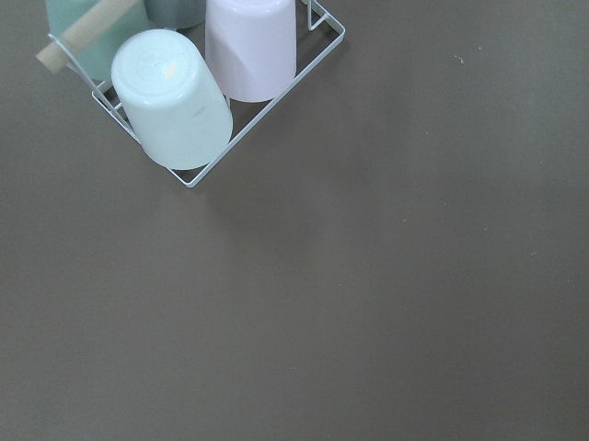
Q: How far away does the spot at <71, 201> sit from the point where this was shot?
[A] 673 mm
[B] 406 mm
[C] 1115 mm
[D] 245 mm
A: B
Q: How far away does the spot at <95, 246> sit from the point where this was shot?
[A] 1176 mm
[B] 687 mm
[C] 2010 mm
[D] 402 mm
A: D
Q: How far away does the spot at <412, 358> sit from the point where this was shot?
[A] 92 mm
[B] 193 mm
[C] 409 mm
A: C
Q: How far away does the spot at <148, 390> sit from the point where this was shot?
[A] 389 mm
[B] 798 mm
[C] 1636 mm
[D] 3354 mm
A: A
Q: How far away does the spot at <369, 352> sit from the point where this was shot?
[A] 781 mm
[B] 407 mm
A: B
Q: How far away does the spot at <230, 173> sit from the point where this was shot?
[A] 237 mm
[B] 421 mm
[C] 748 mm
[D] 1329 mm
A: B
